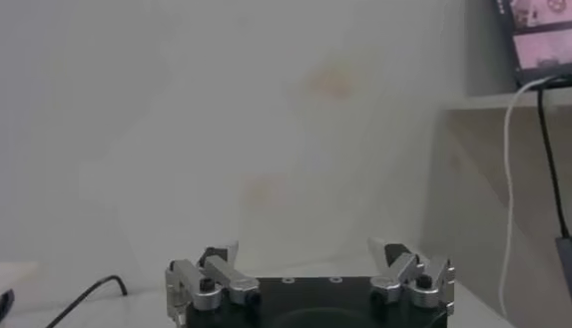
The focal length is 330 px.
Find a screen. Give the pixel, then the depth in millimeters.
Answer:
[551,23], 540 millimeters

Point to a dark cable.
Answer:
[548, 152]

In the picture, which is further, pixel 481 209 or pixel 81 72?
pixel 481 209

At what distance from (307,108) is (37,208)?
48.5cm

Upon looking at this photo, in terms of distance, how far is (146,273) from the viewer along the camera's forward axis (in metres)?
0.57

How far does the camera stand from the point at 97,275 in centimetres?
56.0

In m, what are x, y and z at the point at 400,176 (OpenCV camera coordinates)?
(0.208, 0.023, 0.592)

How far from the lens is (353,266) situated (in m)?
0.56

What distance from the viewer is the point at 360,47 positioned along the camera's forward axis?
55.5cm

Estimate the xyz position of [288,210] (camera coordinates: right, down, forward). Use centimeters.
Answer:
(0.5, 8.3, 57.9)

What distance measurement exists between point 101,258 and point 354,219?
446mm

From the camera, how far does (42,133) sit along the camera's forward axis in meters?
0.54

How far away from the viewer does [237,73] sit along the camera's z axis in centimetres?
54.1

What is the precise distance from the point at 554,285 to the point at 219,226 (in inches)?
25.19

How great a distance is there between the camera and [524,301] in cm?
62.1

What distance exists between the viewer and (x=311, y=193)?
580 millimetres

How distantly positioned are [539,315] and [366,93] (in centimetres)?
54.8

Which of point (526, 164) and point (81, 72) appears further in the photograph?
point (526, 164)
